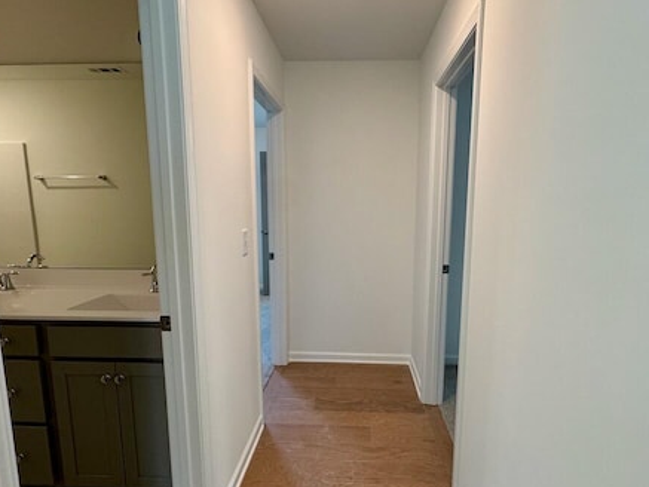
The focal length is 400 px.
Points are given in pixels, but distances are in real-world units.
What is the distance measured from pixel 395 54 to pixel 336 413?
253cm

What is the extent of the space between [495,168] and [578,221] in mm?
563

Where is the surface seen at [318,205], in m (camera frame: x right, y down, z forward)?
(-0.04, -0.29, 3.18)

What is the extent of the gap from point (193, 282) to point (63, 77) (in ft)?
5.02

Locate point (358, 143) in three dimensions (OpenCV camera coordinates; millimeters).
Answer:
(274, -767, 3097)

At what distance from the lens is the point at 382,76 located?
3038mm

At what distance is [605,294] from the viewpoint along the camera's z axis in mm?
738

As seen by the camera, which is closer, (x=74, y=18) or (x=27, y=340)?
(x=27, y=340)

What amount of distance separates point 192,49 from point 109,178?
1.10 m

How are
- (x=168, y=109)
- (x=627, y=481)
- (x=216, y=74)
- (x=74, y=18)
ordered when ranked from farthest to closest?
(x=74, y=18), (x=216, y=74), (x=168, y=109), (x=627, y=481)

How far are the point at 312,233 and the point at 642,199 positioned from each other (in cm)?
264

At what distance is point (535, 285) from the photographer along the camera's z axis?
1020 millimetres

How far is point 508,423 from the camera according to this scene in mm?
1162

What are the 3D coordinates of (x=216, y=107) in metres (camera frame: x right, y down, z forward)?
(-0.43, -0.55, 1.65)

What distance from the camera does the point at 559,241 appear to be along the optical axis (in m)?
0.91

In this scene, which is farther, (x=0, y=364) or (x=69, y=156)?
(x=69, y=156)

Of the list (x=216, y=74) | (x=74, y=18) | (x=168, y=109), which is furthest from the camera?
(x=74, y=18)

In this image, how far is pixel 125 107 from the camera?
7.11ft

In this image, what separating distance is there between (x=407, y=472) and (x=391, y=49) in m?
2.66

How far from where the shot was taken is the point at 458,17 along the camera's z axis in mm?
1880

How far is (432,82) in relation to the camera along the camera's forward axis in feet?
8.08

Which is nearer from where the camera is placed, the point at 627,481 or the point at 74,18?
the point at 627,481

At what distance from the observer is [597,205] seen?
768 millimetres
